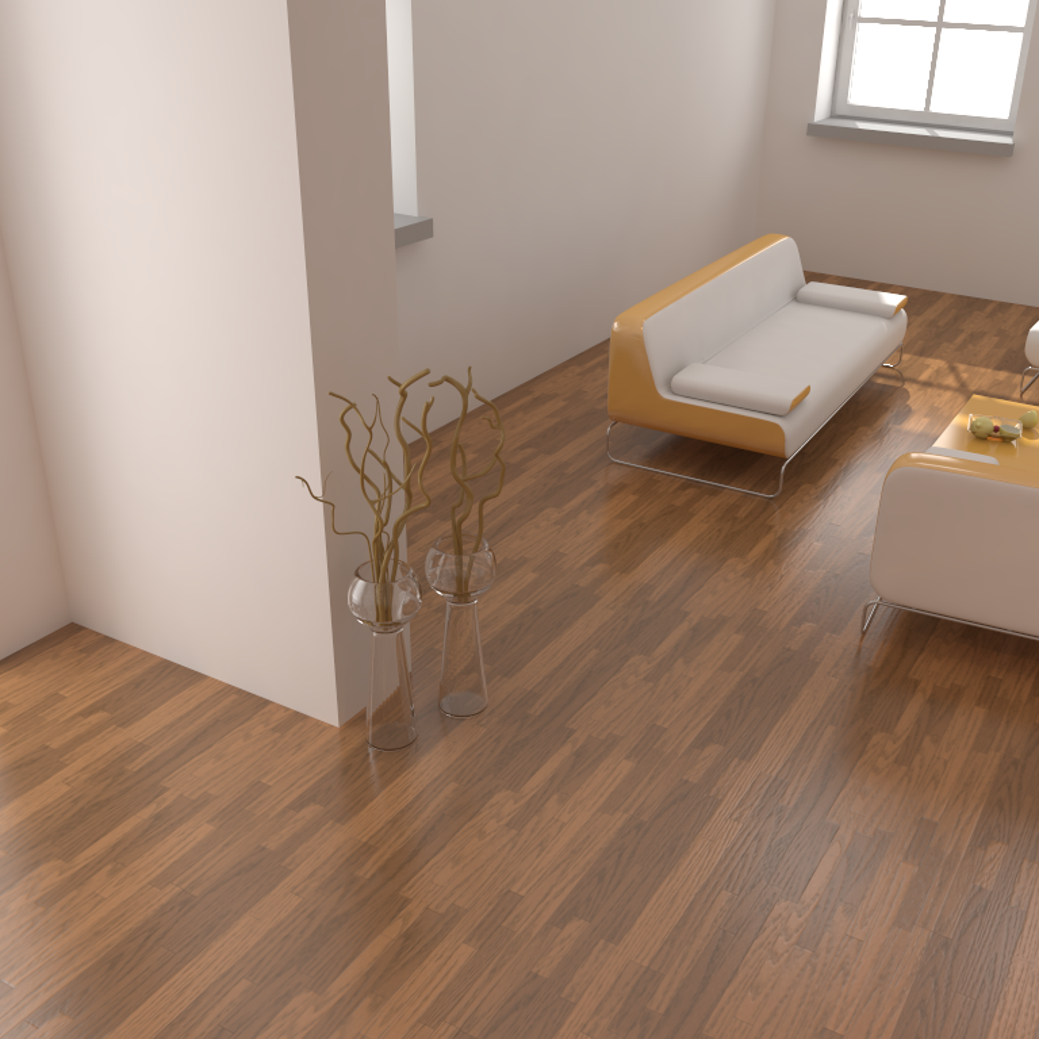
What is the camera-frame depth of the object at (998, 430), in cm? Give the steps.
Opposite edges: (967, 425), (1022, 432)
True span parallel to the image plane ~ 24.2 cm
Apparent span = sqrt((1022 - 967)**2 + (432 - 425)**2) = 55 px
Focal length ~ 1200 px
Depth = focal length * true span / apparent span = 1200 * 24.2 / 55 = 528.0 cm
